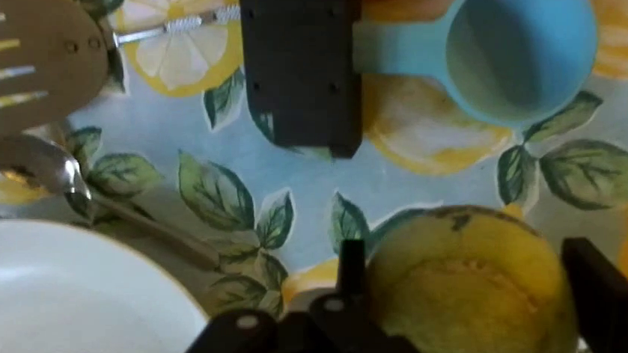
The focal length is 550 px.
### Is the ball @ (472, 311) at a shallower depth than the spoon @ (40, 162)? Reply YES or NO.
YES

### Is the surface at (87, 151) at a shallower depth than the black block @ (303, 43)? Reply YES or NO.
NO

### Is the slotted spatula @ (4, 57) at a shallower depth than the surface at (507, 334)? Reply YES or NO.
NO

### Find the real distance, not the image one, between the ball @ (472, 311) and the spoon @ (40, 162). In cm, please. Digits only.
25.0

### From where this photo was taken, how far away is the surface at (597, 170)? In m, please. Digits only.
0.276

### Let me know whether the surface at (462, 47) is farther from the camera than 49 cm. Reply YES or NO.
NO

